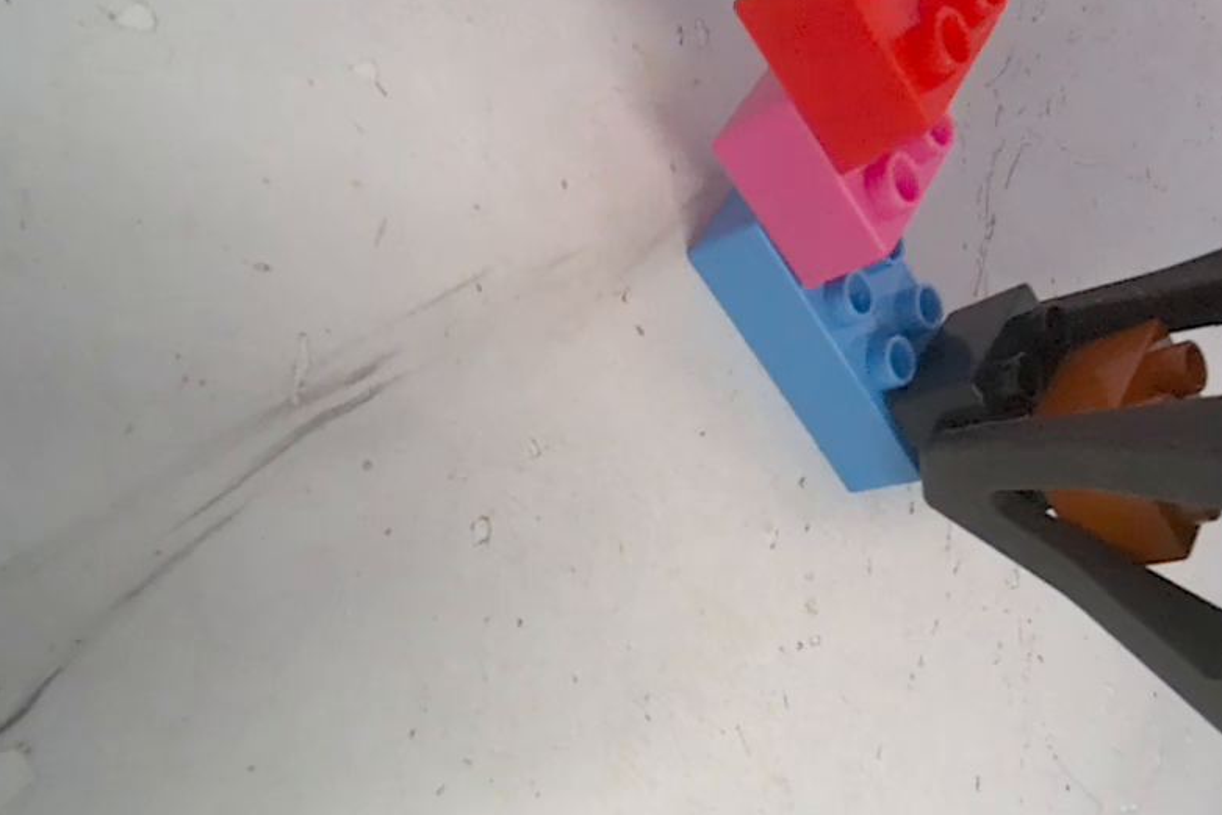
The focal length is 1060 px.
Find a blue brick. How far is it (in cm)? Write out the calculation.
Location: (837, 338)
Edges: (770, 373), (912, 276)
Span in the image = √((912 − 770)² + (373 − 276)²) = 172 px
Physical span ≈ 3.4 cm
Distance from the camera = focal length × physical span / span in the image = 1060 × 3.4 / 172 = 21.0 cm
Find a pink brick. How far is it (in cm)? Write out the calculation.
Location: (837, 221)
Edges: (729, 121), (910, 221)
Span in the image = √((910 − 729)² + (221 − 121)²) = 207 px
Physical span ≈ 3.5 cm
Distance from the camera = focal length × physical span / span in the image = 1060 × 3.5 / 207 = 17.9 cm
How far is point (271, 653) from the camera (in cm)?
15.0
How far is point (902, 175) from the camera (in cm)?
18.6
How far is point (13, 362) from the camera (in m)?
0.13
